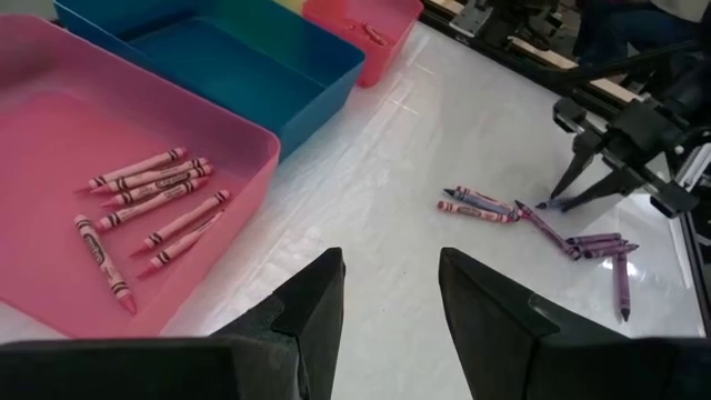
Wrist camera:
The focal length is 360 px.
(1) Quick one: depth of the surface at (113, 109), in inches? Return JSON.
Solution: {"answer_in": 13.3}
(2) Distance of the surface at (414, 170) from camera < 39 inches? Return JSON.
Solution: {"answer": true}
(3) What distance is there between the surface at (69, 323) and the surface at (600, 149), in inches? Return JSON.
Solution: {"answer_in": 20.5}
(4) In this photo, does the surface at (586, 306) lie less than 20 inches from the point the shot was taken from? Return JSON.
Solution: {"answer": true}
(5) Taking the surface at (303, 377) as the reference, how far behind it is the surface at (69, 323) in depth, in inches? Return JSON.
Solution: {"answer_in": 6.5}
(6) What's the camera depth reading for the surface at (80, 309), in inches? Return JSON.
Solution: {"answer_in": 9.2}
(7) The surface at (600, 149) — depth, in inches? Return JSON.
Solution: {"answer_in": 16.3}
